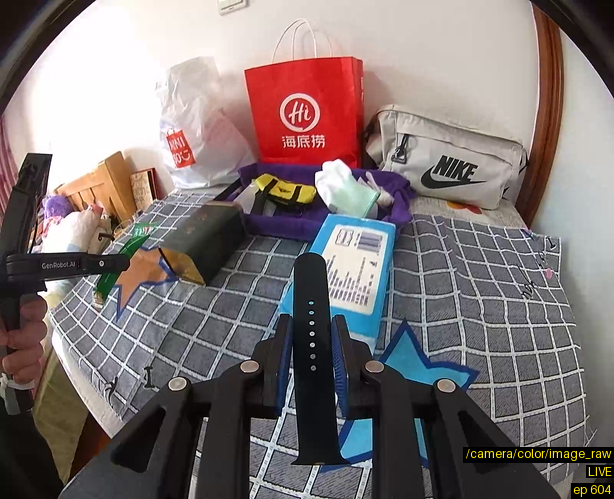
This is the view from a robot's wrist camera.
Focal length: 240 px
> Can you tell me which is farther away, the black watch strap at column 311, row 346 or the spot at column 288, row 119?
The farther one is the spot at column 288, row 119.
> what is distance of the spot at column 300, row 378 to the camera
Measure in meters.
Looks like 0.105 metres.
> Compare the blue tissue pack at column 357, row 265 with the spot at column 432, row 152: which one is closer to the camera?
The closer one is the blue tissue pack at column 357, row 265.
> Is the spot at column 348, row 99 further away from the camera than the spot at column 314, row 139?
No
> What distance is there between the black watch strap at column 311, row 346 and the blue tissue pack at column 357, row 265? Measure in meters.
Straight line: 0.132 metres.
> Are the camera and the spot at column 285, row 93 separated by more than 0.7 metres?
No
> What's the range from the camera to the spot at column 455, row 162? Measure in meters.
It's about 0.366 metres away.
